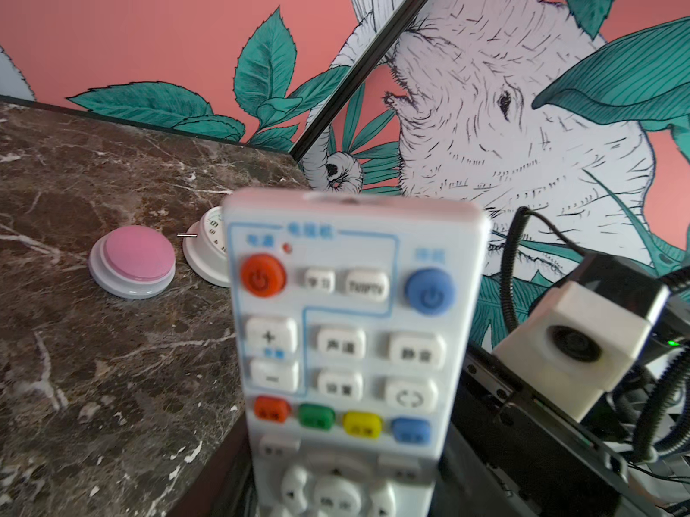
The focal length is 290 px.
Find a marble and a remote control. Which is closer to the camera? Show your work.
Marble: at (88, 395), depth ≈ 26.5 cm
Remote control: at (355, 273), depth ≈ 5.2 cm
Compare the depths: 5.2 < 26.5
Closer to the camera: remote control
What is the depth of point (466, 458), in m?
0.07
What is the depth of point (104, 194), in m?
0.38
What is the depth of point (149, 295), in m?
0.34
